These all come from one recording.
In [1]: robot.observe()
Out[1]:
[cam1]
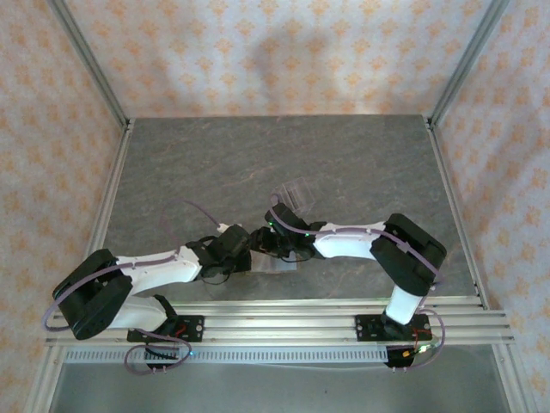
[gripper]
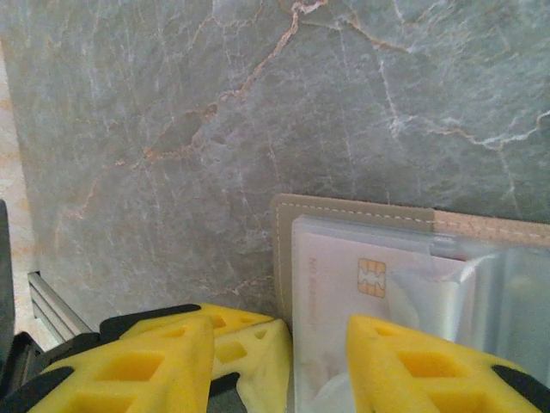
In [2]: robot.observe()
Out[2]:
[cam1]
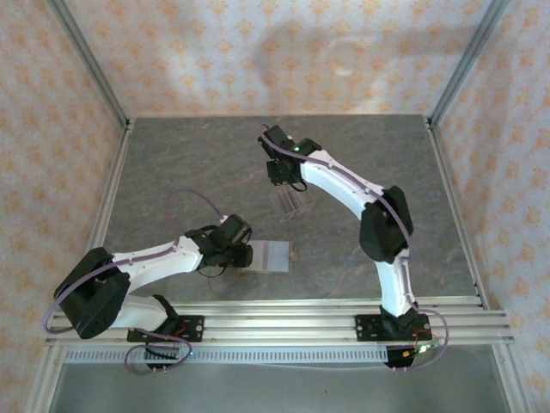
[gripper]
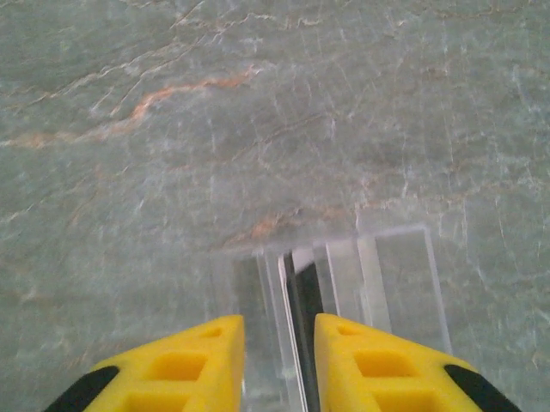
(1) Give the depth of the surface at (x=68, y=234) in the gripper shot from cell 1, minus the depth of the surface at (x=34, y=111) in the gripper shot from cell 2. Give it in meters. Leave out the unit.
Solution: 0.118
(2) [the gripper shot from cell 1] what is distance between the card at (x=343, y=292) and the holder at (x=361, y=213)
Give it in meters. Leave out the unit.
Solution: 0.026
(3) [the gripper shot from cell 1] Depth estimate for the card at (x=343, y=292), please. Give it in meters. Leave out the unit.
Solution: 0.109
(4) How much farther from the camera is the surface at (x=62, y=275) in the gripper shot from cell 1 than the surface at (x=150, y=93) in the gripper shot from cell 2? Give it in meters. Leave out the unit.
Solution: 0.162
